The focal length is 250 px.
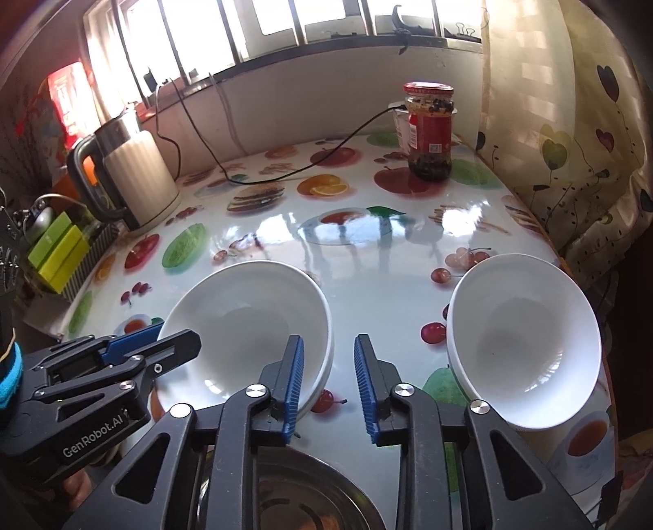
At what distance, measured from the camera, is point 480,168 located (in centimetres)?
31.8

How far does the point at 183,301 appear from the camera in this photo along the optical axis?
14.8 cm

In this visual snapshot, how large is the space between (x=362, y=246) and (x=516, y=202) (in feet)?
0.75

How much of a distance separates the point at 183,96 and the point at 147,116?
0.403 ft

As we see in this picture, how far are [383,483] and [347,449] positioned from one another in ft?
0.11

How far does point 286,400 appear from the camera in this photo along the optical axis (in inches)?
2.90

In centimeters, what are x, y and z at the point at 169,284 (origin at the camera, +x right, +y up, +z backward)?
(-19.6, -1.0, -27.2)

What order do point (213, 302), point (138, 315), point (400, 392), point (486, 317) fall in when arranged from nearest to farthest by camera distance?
point (400, 392)
point (486, 317)
point (213, 302)
point (138, 315)

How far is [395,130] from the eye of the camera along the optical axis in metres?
0.46

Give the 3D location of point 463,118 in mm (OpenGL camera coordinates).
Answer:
(297, 343, -401)

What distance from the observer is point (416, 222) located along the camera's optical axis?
259mm

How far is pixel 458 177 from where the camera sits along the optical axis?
1.009 ft

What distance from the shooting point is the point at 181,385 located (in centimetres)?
12.4

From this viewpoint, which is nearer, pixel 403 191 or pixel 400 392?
pixel 400 392

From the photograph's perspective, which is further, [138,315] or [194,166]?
[194,166]

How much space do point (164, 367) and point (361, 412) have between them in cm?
12.5

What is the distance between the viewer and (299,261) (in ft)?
0.83
